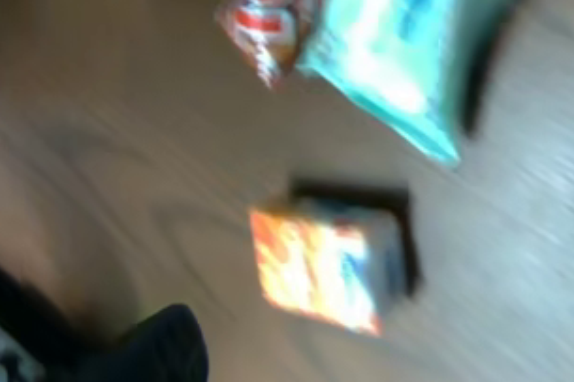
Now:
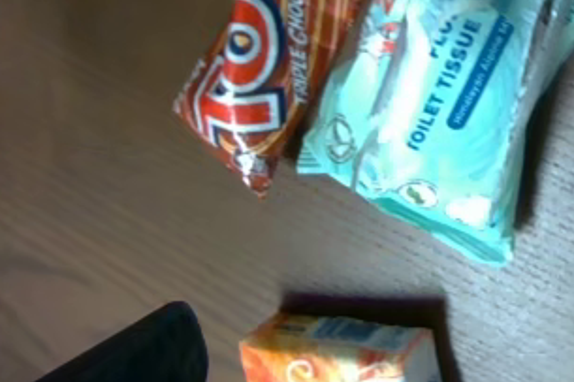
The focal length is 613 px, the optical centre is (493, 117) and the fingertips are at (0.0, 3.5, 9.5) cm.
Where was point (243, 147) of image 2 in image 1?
[262, 49]
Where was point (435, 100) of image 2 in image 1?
[389, 16]
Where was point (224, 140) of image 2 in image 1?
[248, 42]
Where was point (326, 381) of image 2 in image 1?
[308, 239]
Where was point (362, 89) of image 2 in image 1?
[340, 7]
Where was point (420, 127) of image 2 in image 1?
[379, 37]
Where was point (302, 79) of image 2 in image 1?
[308, 1]
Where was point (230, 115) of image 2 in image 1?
[251, 22]
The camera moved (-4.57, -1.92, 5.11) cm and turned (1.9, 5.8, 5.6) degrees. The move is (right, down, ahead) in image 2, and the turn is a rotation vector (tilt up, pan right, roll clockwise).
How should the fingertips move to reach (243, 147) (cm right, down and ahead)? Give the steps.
Match in image 1: (262, 49)
Lens distortion: small
Corrected for the turn = (262, 49) rotated by (-1.9, -5.8, -5.6) degrees = (184, 94)
Shift in x = 184 - 243 = -59 px
Pixels from centre = 184 - 493 = -309 px
Depth = (focal length * move right - pixels from centre * move ahead) / shift = (613 * (-4.57) - (-309) * 5.11) / (-59) = (-2801.41 - (-1578.99)) / (-59) = -1222.42 / (-59) = 20.7 cm
Right of the camera = (x - centre x) * depth / focal length = (243 - 493) * 20.7 / 613 = -8.4 cm
Down from the camera = (y - centre y) * depth / focal length = (147 - 117) * 20.7 / 613 = 1.0 cm
Offset = (right, down, depth) - fingertips = (-8.4, 1.0, 20.7) - (0.0, 3.5, 9.5) = (-8.4, -2.5, 11.2) cm
Is that point where the fingertips would close? no
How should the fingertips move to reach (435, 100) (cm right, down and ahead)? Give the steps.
Match in image 1: (389, 16)
Lens distortion: small
Corrected for the turn = (389, 16) rotated by (-1.9, -5.8, -5.6) degrees = (316, 49)
Shift in x = 316 - 435 = -119 px
Pixels from centre = 316 - 493 = -177 px
Depth = (focal length * move right - pixels from centre * move ahead) / shift = (613 * (-4.57) - (-177) * 5.11) / (-119) = (-2801.41 - (-904.47)) / (-119) = -1896.94 / (-119) = 15.9 cm
Right of the camera = (x - centre x) * depth / focal length = (435 - 493) * 15.9 / 613 = -1.5 cm
Down from the camera = (y - centre y) * depth / focal length = (100 - 117) * 15.9 / 613 = -0.4 cm
Offset = (right, down, depth) - fingertips = (-1.5, -0.4, 15.9) - (0.0, 3.5, 9.5) = (-1.5, -3.9, 6.4) cm
Is that point where the fingertips would close? no
